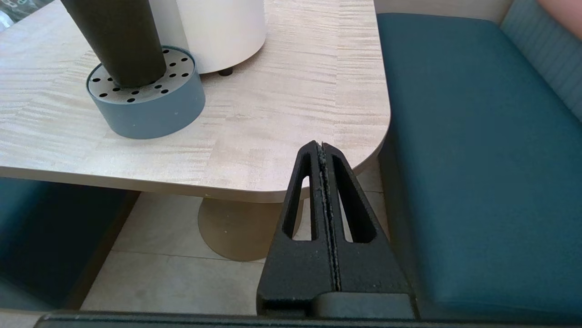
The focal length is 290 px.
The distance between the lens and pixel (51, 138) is 33.2 centimetres.
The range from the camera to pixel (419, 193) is 60.5 centimetres.
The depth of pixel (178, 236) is 101.6 centimetres.
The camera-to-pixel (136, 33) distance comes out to 28.3 centimetres.
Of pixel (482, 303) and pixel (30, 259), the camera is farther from pixel (30, 259).
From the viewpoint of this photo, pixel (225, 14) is 35.4 centimetres away.
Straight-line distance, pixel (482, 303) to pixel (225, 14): 57.6 centimetres.
